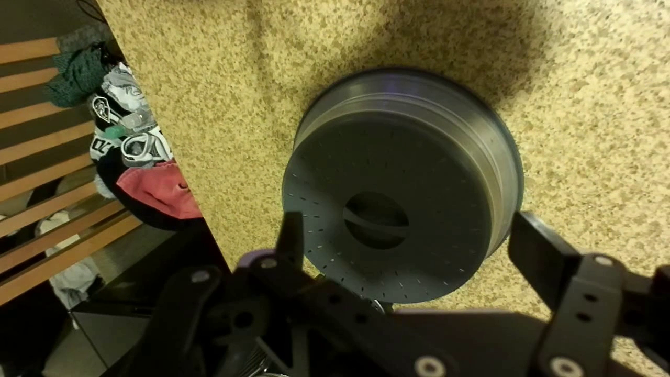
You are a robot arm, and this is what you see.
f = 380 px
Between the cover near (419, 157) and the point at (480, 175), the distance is 0.05 m.
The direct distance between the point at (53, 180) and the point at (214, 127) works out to 0.57 m.
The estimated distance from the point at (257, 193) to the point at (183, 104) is 0.15 m.
